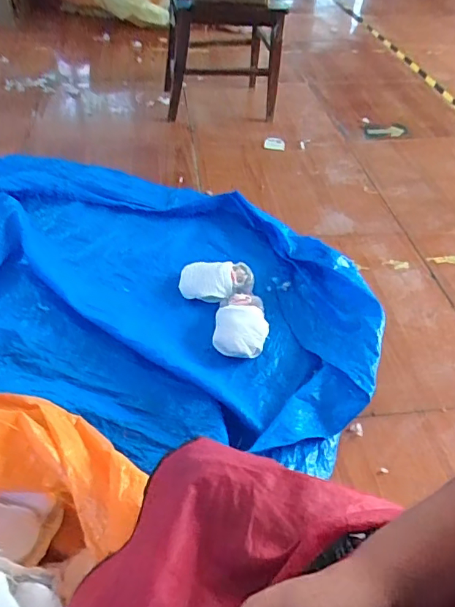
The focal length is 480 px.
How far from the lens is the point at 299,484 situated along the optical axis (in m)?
0.464

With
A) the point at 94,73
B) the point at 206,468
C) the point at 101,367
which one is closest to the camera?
the point at 206,468

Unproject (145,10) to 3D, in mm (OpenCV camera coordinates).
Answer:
(-302, -1076, 1749)

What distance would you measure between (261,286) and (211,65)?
130.9 cm

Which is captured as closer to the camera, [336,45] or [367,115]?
[367,115]

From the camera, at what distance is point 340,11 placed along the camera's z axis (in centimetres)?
245.4

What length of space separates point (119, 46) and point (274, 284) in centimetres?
144.8

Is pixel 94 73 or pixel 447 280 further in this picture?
pixel 94 73

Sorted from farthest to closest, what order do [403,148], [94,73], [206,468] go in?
[94,73] → [403,148] → [206,468]

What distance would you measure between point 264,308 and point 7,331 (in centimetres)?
57.4

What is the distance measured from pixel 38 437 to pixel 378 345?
682 mm

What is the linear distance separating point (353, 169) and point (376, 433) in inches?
41.15

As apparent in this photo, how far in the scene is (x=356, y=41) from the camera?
253.9 cm

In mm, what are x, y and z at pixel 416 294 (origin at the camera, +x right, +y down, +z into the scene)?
(498, -23, 1253)

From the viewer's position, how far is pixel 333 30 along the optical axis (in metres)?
2.389

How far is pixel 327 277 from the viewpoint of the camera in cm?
117.0

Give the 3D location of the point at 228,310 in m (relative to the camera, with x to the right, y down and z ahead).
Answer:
(0.003, 0.015, 1.088)

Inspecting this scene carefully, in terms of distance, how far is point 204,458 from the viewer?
49.1 centimetres

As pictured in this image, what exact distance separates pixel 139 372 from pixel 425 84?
2161 mm

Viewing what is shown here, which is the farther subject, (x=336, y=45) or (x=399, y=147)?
(x=336, y=45)

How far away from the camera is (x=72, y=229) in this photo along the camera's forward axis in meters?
1.287

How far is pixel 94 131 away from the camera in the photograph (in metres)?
1.608

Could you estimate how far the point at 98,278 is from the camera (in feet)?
3.848
